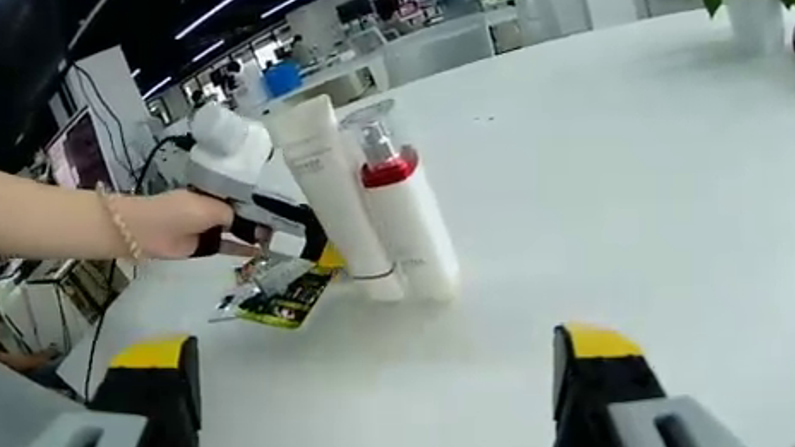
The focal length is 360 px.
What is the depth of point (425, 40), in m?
1.265
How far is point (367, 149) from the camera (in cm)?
24.3
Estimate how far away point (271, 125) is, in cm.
26.2
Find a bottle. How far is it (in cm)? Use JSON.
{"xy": [400, 201], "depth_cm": 24.1}
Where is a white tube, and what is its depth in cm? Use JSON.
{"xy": [304, 132], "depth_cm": 25.6}
